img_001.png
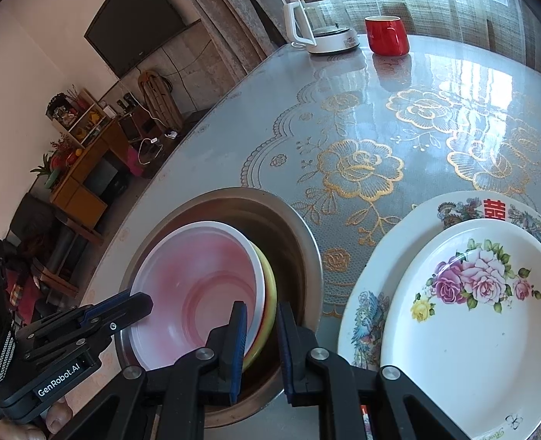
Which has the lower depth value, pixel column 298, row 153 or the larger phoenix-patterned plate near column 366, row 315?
the larger phoenix-patterned plate near column 366, row 315
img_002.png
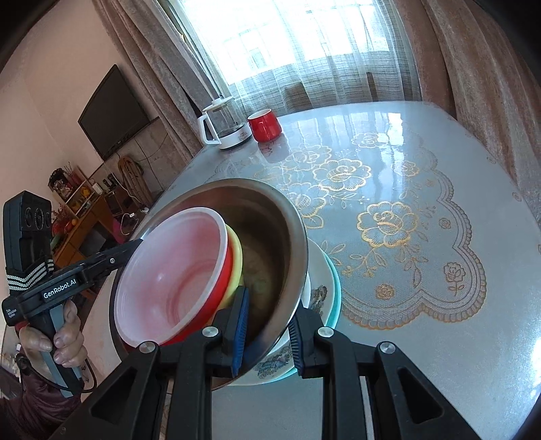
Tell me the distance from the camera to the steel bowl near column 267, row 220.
~0.153 m
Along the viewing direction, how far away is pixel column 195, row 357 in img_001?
~0.070 m
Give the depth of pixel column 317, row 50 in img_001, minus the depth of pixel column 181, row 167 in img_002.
-1.091 m
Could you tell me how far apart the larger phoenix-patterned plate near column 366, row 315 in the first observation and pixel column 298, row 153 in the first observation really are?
~0.199 m
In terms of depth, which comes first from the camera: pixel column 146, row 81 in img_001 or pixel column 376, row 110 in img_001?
pixel column 376, row 110 in img_001
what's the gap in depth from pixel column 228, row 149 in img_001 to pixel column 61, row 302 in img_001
~1.494 m
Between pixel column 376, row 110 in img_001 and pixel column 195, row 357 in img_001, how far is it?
~0.316 m
